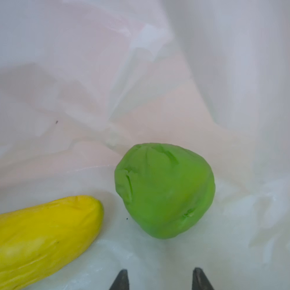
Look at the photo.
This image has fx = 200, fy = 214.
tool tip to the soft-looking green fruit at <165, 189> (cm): 6
